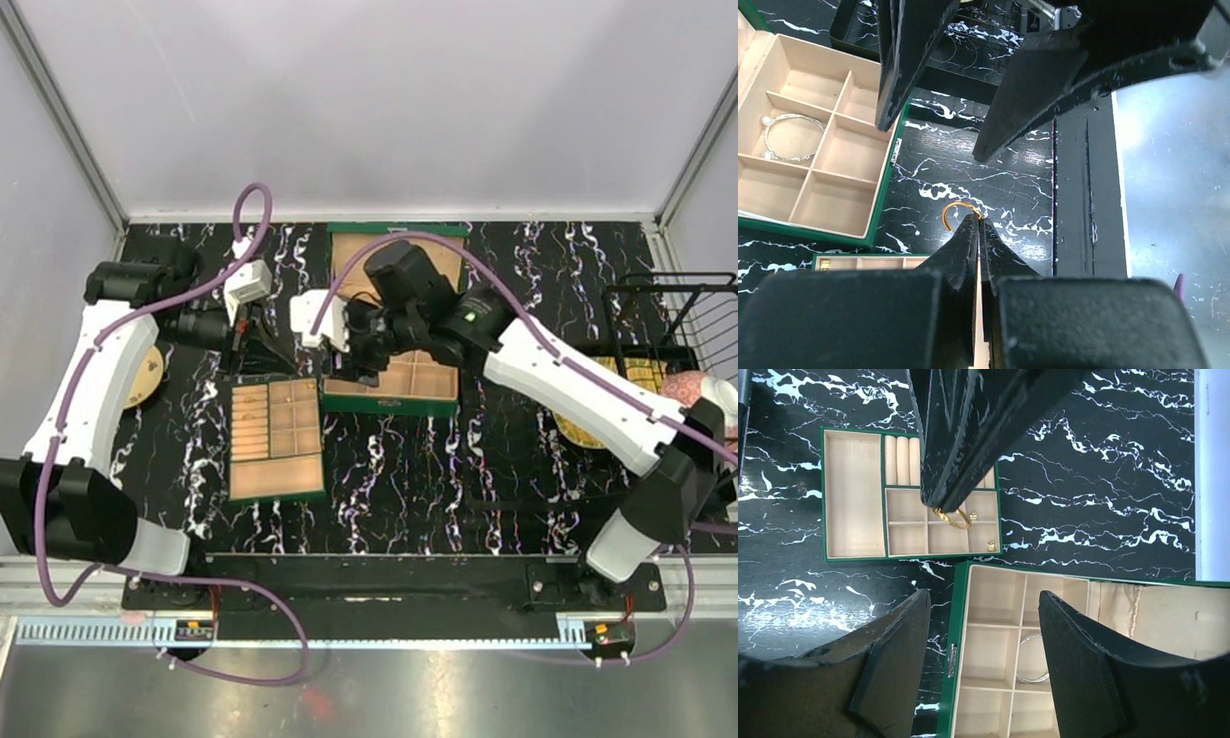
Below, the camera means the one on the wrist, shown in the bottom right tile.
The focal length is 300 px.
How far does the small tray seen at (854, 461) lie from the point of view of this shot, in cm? 36.4 centimeters
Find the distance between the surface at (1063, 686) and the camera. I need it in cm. 10.1 centimeters
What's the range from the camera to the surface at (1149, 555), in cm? 51.5 centimeters
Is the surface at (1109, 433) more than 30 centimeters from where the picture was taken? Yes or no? yes
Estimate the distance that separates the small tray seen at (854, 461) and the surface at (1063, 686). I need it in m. 0.360 meters
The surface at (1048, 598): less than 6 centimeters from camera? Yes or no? no
